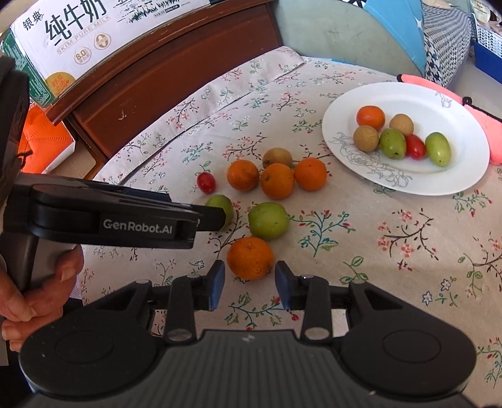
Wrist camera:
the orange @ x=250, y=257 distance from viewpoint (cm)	14.8
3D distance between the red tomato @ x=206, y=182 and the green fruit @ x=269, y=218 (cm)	9.9
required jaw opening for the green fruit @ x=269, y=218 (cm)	3.3
